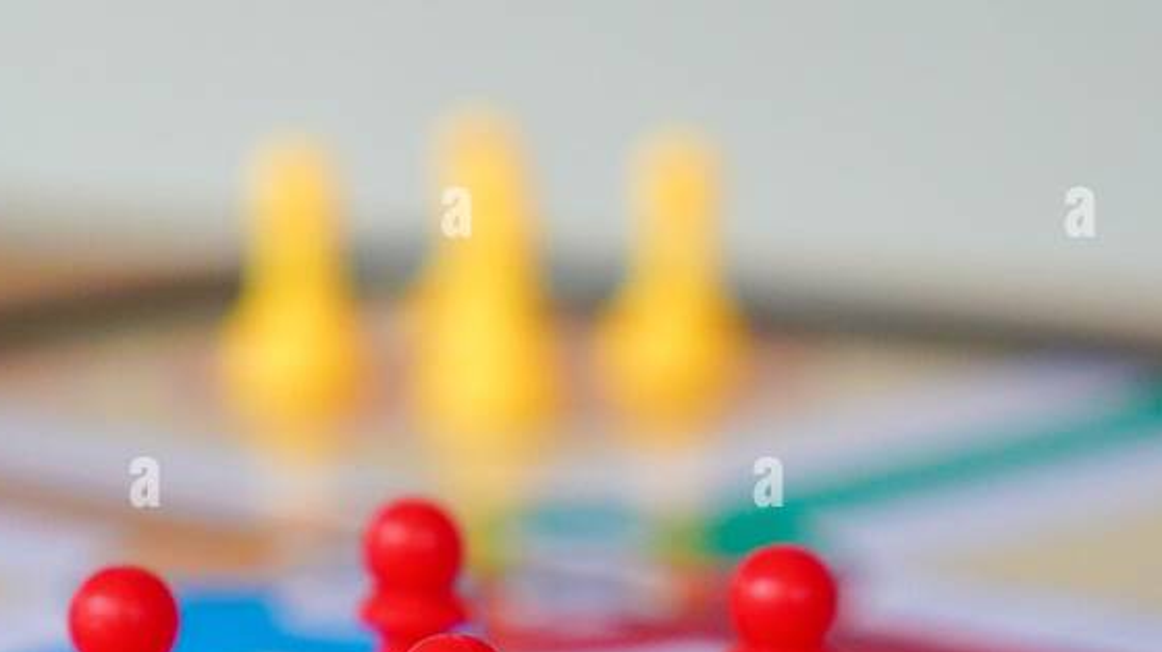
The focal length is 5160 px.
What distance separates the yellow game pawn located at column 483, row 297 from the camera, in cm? 42.7
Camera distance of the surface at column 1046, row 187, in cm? 59.2
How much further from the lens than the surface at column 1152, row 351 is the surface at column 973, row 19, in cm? 15.8
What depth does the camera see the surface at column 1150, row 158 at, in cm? 58.1
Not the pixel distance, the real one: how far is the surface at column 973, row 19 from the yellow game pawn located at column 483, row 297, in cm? 17.9
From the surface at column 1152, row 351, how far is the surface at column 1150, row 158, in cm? 15.4
